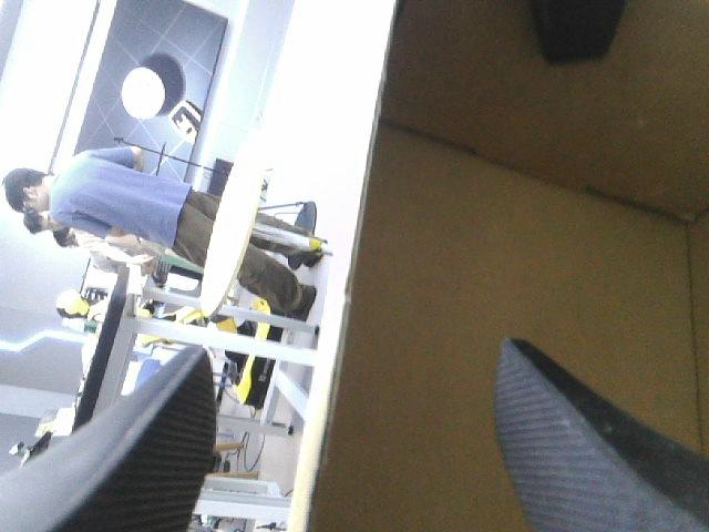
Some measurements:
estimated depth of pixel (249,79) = 6.22 meters.
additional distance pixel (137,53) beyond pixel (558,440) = 5.71 meters.
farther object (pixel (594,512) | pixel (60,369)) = Pixel (60,369).
